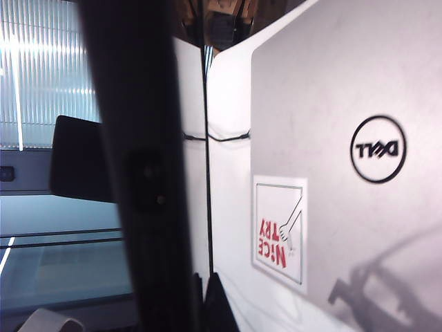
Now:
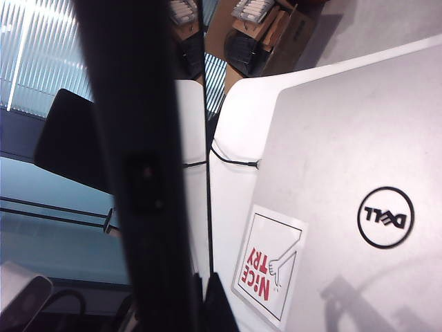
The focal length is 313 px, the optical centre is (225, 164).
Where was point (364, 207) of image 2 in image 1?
[356, 145]
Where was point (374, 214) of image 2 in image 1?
[366, 149]
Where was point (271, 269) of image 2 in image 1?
[282, 235]
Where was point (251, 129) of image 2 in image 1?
[238, 102]
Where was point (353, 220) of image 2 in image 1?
[348, 162]
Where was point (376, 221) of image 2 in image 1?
[370, 156]
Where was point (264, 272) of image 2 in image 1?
[277, 239]
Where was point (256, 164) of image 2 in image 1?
[248, 134]
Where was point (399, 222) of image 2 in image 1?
[392, 149]
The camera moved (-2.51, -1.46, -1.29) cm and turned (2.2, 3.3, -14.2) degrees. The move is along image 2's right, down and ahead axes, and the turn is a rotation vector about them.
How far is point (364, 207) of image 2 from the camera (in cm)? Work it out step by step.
Match in image 1: (356, 145)
Lens distortion: small
Corrected for the turn = (356, 145) rotated by (-2.2, -3.3, 14.2) degrees = (335, 187)
Shift in x = 335 - 364 = -29 px
Pixels from centre = 335 - 225 = 110 px
Depth = (focal length * move right - pixels from centre * move ahead) / shift = (313 * (-2.51) - 110 * (-1.29)) / (-29) = (-785.63 - (-141.9)) / (-29) = -643.73 / (-29) = 22.2 cm
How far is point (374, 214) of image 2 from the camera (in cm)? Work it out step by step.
Match in image 1: (366, 149)
Lens distortion: small
Corrected for the turn = (366, 149) rotated by (-2.2, -3.3, 14.2) degrees = (343, 193)
Shift in x = 343 - 374 = -31 px
Pixels from centre = 343 - 225 = 118 px
Depth = (focal length * move right - pixels from centre * move ahead) / shift = (313 * (-2.51) - 118 * (-1.29)) / (-31) = (-785.63 - (-152.22)) / (-31) = -633.41 / (-31) = 20.4 cm
